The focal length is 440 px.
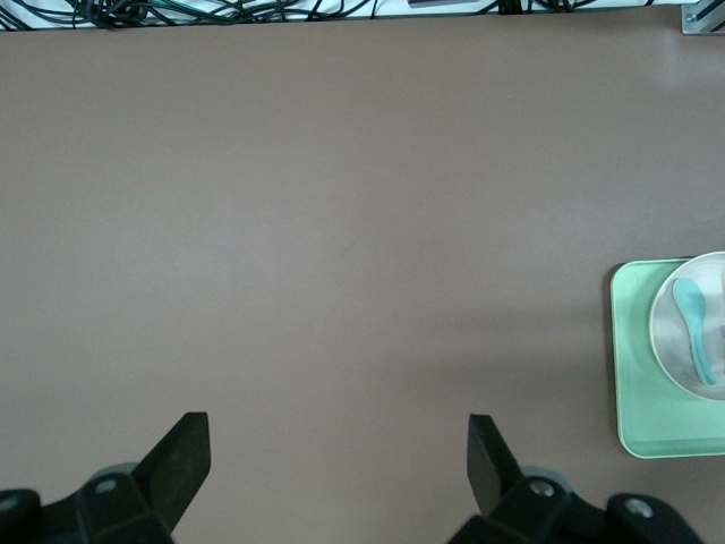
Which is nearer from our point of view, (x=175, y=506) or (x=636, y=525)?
(x=636, y=525)

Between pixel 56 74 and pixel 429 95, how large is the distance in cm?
51.3

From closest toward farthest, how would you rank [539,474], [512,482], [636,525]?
1. [636,525]
2. [512,482]
3. [539,474]

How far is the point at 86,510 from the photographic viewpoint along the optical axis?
0.10 m

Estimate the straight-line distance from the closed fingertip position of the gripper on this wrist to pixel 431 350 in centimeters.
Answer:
44.3

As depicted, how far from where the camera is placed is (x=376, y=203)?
0.60 metres

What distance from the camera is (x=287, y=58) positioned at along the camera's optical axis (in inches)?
23.56

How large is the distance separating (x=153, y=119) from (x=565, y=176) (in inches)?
22.43

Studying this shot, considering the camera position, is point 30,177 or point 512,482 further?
point 30,177

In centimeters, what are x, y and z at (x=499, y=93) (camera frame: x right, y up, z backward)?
(18.3, 25.2, -60.0)

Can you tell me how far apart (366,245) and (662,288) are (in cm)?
39.4

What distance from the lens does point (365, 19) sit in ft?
1.97

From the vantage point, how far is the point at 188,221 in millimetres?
595

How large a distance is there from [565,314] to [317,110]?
438 mm

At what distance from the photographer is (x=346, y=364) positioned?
59.3 cm

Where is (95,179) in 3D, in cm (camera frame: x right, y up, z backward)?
(-36.9, 13.3, -59.4)

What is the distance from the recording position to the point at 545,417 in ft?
1.95

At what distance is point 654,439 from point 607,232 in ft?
0.94

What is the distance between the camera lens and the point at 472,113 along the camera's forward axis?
1.966 ft

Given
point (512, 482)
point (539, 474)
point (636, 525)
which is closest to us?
point (636, 525)

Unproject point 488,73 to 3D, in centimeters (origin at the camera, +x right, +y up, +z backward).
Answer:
(16.9, 28.0, -60.0)

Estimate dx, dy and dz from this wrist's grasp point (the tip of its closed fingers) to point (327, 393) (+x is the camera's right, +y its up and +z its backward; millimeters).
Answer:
(-41, -96, -429)

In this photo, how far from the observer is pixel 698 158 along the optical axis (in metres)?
0.60

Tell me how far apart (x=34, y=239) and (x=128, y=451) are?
316 mm

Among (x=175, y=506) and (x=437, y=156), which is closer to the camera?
(x=175, y=506)

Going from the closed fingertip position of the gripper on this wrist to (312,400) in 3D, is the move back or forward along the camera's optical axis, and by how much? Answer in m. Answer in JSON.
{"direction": "forward", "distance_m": 0.428}

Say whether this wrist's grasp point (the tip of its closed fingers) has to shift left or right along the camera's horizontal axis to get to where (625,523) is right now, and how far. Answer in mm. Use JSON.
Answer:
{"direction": "right", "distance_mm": 65}
